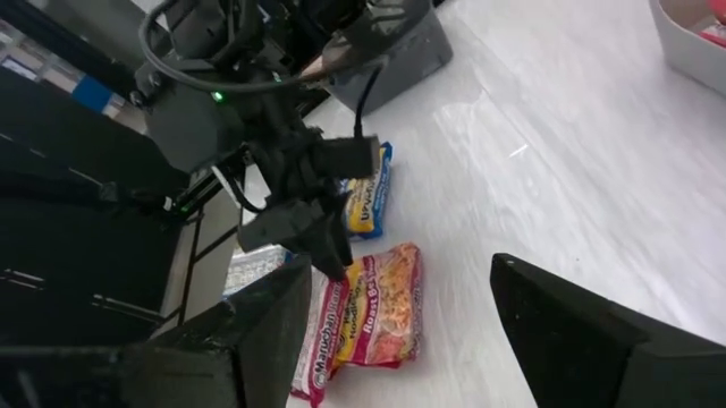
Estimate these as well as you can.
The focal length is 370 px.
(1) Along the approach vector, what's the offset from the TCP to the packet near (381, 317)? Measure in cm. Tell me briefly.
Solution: 19.6 centimeters.
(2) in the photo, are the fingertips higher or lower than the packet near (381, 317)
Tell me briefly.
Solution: The fingertips are higher in the photo.
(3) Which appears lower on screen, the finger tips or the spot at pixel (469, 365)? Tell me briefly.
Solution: The spot at pixel (469, 365) is lower in the image.
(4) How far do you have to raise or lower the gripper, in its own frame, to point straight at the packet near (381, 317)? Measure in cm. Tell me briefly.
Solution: Roughly 16.9 centimeters down.
